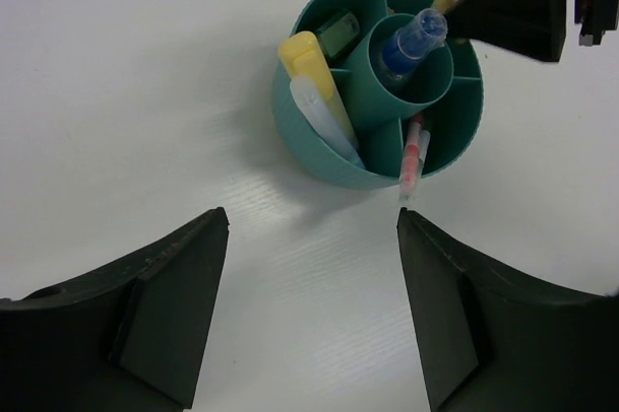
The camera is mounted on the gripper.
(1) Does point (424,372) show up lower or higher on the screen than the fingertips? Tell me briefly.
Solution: Point (424,372) is lower in the camera image.
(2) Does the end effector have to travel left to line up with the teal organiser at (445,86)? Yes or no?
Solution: no
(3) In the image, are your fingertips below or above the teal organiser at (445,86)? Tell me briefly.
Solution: The fingertips appear below the teal organiser at (445,86) in the image.
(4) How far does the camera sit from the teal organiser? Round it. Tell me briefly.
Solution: The teal organiser sits about 0.26 metres away.
